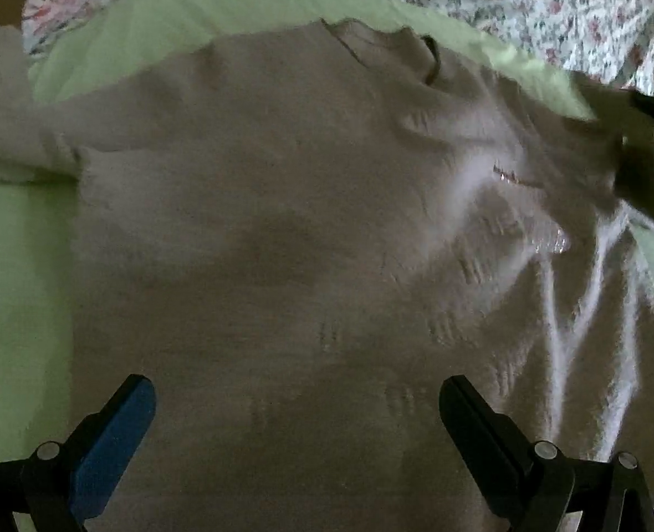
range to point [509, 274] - 21 cm
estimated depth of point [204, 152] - 21 cm
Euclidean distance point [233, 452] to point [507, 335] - 16 cm
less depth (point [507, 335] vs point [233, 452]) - point [233, 452]
